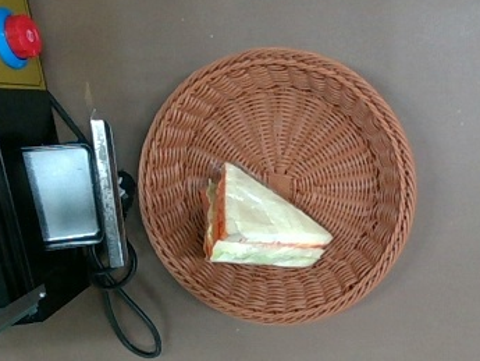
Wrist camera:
**Question:** If a gripper is opened to exactly fit the round reddish-brown wicker basket near (319, 109) and then used on the sandwich, would the opening be too wide or too narrow?
**Answer:** Too wide.

**Question:** From which side should air be blown at the round reddish-brown wicker basket near (319, 109) to move it away from the photo's middle, right or left?
**Answer:** Left.

**Question:** Viewed in portrait after an anticlockwise quarter-turn, does the round reddish-brown wicker basket near (319, 109) lie toward the bottom or top?
**Answer:** Top.

